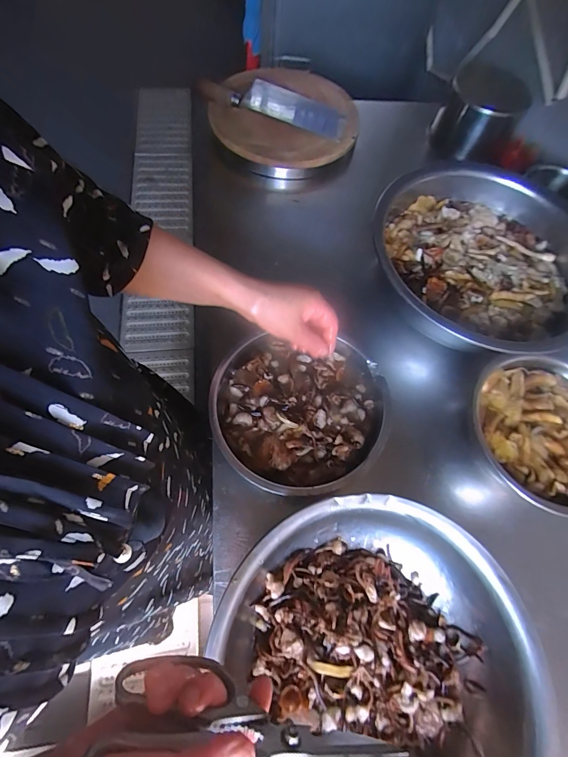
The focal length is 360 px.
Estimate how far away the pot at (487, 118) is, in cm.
83.0
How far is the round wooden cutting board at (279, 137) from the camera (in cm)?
78.7
